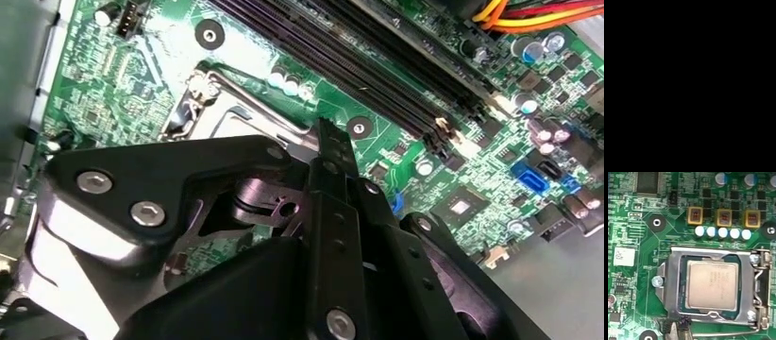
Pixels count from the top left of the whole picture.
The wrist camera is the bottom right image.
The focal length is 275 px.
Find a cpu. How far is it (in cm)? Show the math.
Position in the image: (712, 285)
Edges: (686, 284), (737, 287)
Apparent size = √((737 − 686)² + (287 − 284)²) = 51 px
Actual size ≈ 3.2 cm
Depth = focal length × actual size ÷ apparent size = 275 × 3.2 ÷ 51 = 17.3 cm
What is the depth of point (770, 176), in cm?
18.4
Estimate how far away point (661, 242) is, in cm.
18.0
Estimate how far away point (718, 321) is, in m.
0.171
